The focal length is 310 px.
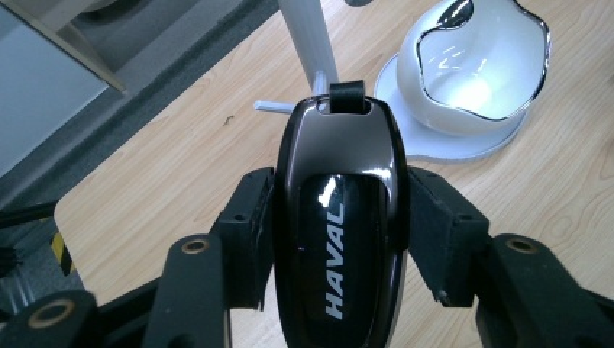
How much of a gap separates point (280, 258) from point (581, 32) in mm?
468

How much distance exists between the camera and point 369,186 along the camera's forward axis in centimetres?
9.1

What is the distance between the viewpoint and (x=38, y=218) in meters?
1.103

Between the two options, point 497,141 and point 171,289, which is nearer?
point 171,289

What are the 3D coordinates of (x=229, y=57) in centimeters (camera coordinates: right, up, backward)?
(-11.6, 17.7, -47.7)

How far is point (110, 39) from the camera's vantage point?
1.492 m

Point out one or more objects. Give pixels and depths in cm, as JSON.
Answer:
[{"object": "dark car key", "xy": [341, 218], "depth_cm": 9.1}, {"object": "white stand", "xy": [314, 38], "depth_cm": 16.2}]

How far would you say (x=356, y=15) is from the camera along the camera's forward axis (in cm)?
45.2

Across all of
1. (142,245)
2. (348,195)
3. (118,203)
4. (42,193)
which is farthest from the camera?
(42,193)

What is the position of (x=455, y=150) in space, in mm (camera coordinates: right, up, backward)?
(162, 25, -338)

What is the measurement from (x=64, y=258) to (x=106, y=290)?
962 millimetres

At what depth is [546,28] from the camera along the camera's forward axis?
28.6cm

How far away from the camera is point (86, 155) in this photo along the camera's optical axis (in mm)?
1261

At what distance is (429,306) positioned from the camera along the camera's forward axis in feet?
0.984

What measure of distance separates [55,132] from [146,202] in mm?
1194

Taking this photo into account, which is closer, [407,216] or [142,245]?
[407,216]

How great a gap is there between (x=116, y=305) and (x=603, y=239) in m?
0.388

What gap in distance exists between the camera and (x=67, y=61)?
1.128 metres
